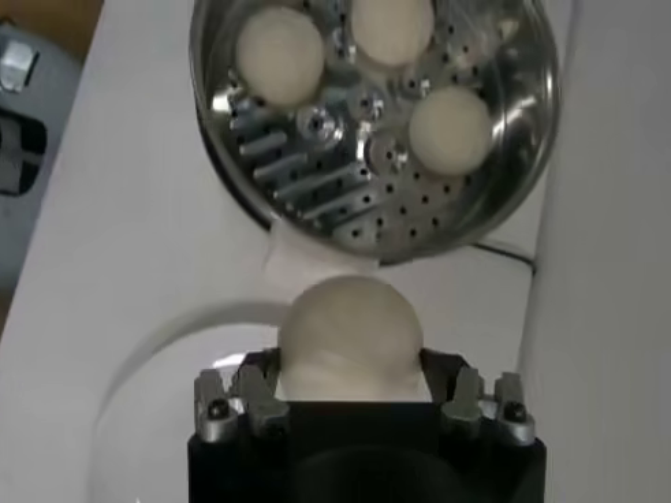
The picture puts the steamer at (517, 131) at a depth of 40.2 centimeters.
The picture puts the point at (648, 40) at a depth of 50.1 centimeters.
The picture puts the point at (396, 282) at a depth of 55.5 centimeters.
The picture puts the point at (10, 394) at a depth of 45.5 centimeters.
The picture puts the point at (69, 85) at a depth of 97.5 centimeters.
The picture puts the point at (541, 197) at a depth of 60.8 centimeters.
The z-distance from the camera to the point at (601, 330) is 47.0 centimeters.
